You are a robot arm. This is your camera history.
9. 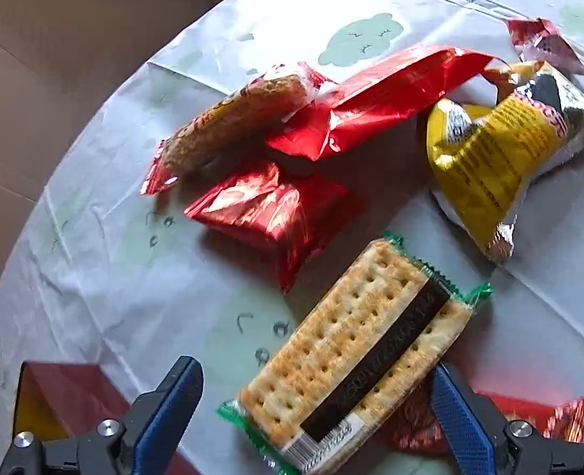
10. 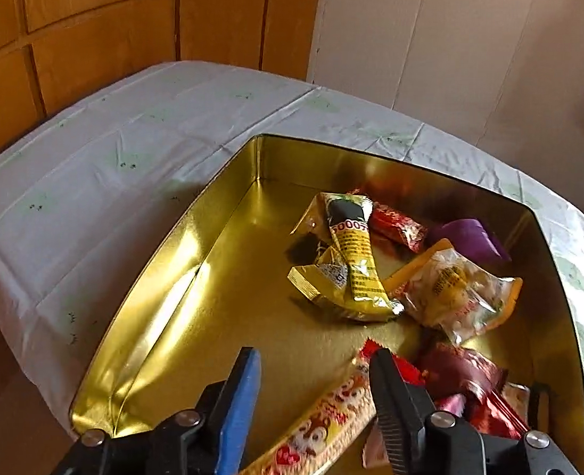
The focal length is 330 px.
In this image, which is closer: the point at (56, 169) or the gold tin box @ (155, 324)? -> gold tin box @ (155, 324)
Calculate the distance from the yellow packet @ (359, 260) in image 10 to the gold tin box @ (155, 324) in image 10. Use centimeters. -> 13.8
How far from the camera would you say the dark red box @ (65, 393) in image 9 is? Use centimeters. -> 12.3
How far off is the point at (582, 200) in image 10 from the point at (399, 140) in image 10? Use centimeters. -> 122.9
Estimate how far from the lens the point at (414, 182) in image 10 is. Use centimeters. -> 28.2
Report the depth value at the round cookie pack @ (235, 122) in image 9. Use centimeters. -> 16.1
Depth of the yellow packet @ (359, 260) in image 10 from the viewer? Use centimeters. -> 20.7
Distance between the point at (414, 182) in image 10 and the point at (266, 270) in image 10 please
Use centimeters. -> 15.5
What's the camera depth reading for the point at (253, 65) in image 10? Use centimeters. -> 102.2
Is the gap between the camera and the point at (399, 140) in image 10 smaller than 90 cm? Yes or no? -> yes
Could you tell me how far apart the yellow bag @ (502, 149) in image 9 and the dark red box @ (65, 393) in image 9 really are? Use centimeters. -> 22.5
